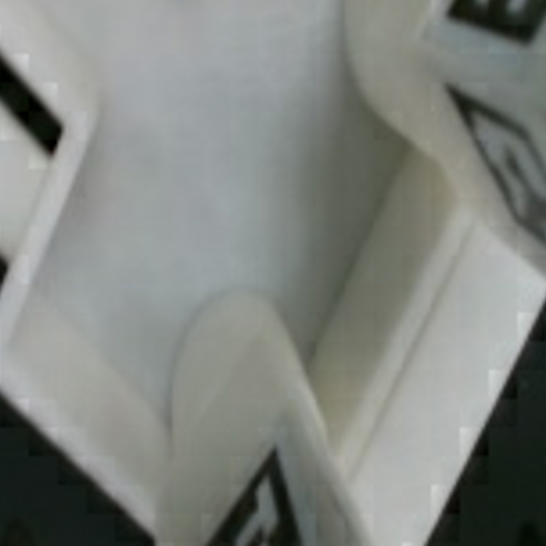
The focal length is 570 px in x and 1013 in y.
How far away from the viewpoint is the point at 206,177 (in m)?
0.134

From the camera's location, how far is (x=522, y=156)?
0.080 meters

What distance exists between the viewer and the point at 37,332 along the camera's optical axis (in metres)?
0.117

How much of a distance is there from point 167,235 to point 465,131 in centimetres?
6.9

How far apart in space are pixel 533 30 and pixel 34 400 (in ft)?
0.298

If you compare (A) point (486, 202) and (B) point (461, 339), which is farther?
(B) point (461, 339)

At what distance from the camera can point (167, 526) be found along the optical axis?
4.20 inches

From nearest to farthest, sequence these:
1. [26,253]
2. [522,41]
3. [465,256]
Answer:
[522,41]
[26,253]
[465,256]

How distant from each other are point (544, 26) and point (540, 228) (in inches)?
0.82

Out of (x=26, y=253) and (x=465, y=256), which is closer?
(x=26, y=253)

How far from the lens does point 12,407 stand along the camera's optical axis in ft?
0.440

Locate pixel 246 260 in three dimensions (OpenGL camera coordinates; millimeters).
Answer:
(-7, 2, -139)

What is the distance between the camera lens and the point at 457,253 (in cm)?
12.3

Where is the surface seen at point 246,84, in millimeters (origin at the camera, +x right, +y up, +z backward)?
(-6, 25, -132)

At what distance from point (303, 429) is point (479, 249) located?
49 mm

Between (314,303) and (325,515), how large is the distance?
0.063 metres

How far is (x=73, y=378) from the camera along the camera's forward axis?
0.119 metres

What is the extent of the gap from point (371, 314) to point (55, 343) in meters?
0.071

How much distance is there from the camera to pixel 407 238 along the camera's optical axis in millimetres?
133

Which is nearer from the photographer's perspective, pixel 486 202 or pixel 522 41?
pixel 522 41

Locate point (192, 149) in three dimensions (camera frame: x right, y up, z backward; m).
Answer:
(-0.019, 0.016, -0.132)

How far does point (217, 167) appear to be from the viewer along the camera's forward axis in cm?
13.4

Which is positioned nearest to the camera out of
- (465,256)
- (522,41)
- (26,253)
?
(522,41)
